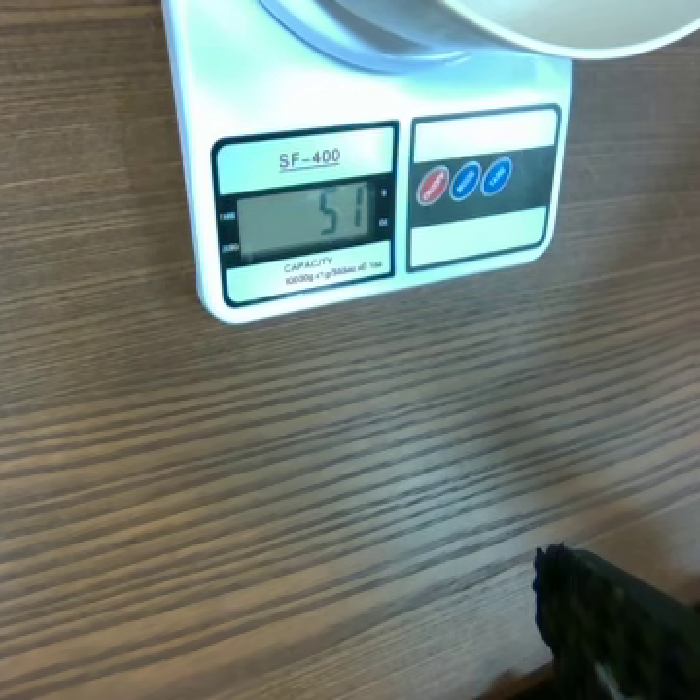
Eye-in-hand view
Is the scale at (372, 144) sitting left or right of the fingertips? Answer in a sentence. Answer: For alignment with the scale, the direction of travel is right.
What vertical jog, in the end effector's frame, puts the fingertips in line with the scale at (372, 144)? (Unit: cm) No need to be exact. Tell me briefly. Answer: Move the gripper 4 cm up.
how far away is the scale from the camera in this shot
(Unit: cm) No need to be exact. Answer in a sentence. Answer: From the viewpoint of this photo, the scale is 21 cm away.
